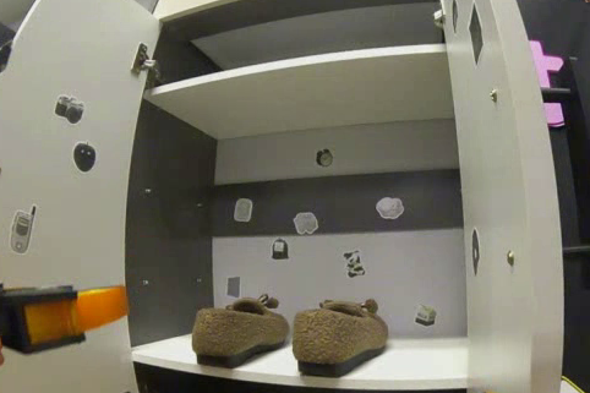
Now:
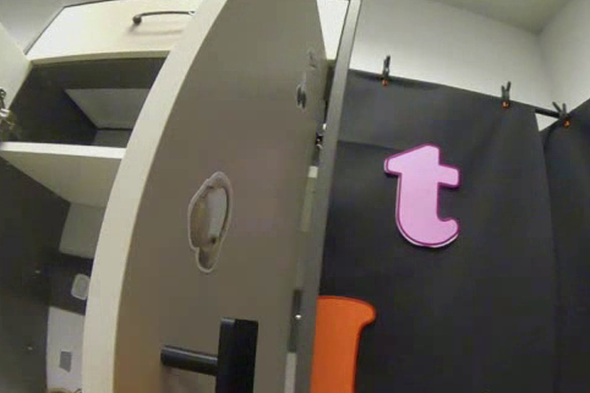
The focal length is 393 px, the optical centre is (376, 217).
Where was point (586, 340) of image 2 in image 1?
out of view
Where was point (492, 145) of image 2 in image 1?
[586, 35]
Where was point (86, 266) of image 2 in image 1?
[248, 190]
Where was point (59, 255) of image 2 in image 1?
[215, 187]
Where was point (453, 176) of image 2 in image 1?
[558, 64]
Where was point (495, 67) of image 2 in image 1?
out of view
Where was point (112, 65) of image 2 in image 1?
[246, 5]
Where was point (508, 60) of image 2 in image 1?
out of view
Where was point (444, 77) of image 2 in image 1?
out of view
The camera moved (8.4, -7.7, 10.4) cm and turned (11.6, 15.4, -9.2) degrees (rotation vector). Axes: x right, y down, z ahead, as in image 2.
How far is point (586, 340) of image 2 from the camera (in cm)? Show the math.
In image 1: out of view, so can't triangulate
Depth by eye: about 74.7 cm
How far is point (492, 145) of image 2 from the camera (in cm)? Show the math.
In image 1: (586, 35)
Lens distortion: too large to triangulate
Depth by eye: about 101.6 cm
